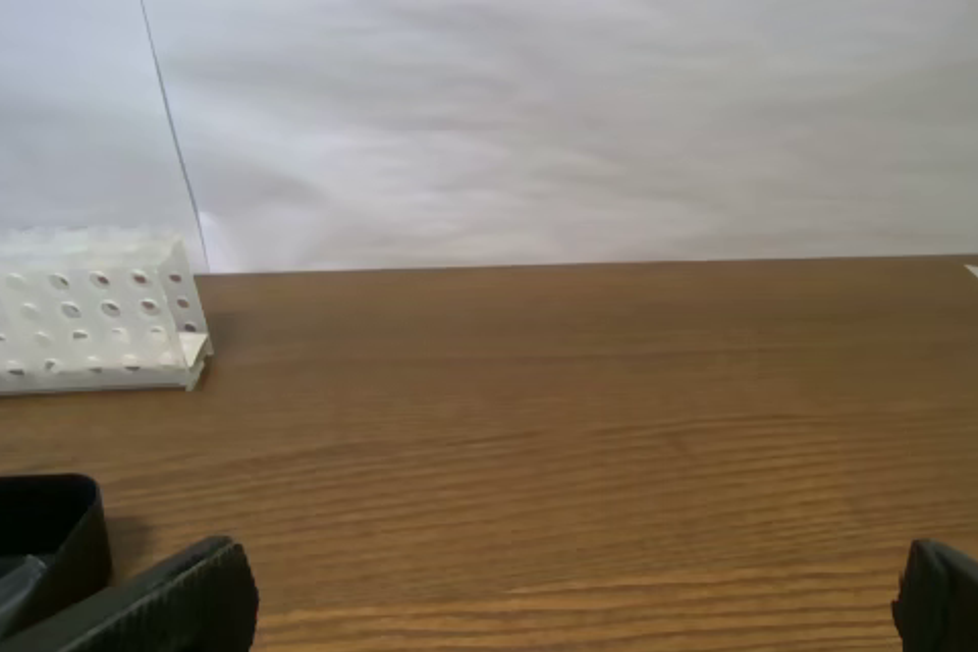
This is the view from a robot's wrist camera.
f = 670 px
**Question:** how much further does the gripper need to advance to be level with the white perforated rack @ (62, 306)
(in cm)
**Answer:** ~26.5 cm

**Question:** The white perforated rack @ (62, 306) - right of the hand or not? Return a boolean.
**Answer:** false

